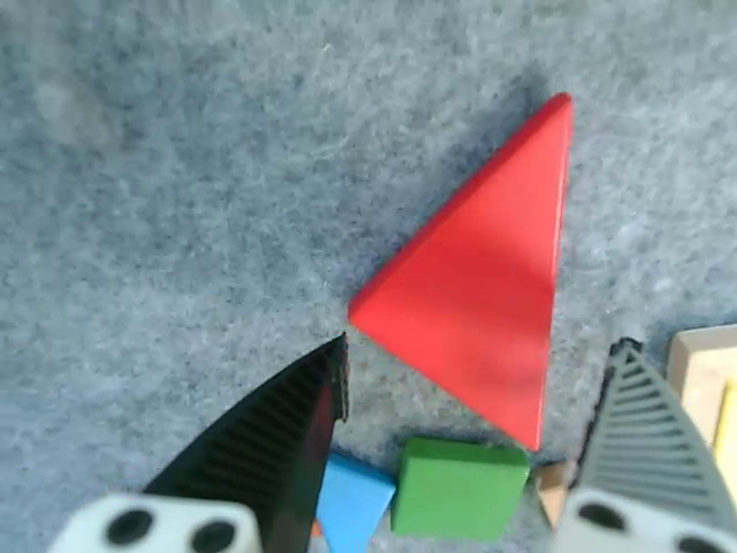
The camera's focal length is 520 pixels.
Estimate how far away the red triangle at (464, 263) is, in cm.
11.4
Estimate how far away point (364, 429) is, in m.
0.150
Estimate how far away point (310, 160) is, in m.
0.113
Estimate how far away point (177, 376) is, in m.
0.143
